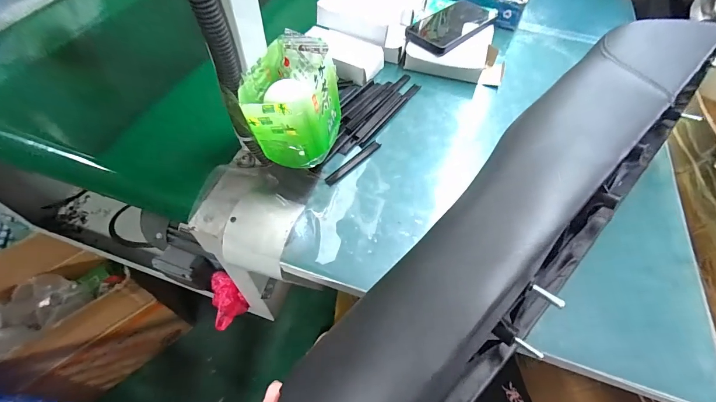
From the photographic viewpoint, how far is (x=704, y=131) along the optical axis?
0.419 metres

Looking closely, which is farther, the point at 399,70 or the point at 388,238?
the point at 399,70

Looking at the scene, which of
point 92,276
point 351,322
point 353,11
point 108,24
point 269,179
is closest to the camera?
point 351,322

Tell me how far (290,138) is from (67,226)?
2.263 ft

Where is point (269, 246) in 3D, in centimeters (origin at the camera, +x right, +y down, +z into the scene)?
(-9.6, 4.9, 36.9)

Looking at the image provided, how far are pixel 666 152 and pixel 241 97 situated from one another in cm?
55.0

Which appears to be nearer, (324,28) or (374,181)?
(374,181)

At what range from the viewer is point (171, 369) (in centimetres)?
90.1

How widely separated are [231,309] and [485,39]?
61.1 centimetres

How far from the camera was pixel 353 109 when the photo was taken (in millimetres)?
475

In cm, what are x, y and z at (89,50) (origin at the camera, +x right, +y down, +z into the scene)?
(-99.2, -55.5, 125.9)

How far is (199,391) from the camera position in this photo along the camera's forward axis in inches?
35.10

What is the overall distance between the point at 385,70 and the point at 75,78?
1392 mm

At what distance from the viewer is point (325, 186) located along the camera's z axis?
0.410 meters

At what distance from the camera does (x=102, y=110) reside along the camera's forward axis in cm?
144.4

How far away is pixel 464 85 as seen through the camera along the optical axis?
53.7 centimetres

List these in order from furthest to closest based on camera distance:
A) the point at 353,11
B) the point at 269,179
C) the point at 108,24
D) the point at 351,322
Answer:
1. the point at 108,24
2. the point at 353,11
3. the point at 269,179
4. the point at 351,322

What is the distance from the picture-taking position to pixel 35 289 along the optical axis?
77.4 centimetres

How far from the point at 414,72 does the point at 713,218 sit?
415 mm

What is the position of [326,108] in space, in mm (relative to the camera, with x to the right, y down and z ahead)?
(-33, -97, 355)

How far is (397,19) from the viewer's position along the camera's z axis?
1.808 ft

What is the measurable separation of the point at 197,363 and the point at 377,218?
81.4cm

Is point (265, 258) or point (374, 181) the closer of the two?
point (265, 258)
